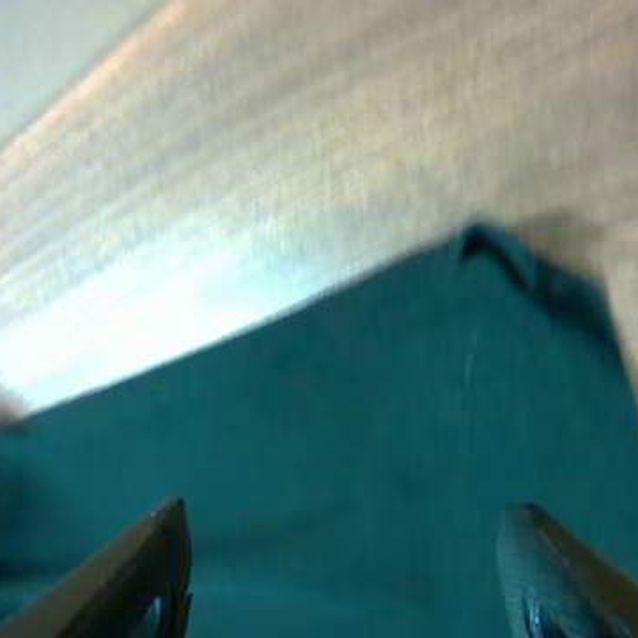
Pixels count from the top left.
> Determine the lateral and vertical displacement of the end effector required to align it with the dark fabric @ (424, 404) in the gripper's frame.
0.028 metres right; 0.067 metres down
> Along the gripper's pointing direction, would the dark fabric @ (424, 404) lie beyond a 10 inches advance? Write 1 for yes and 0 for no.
0
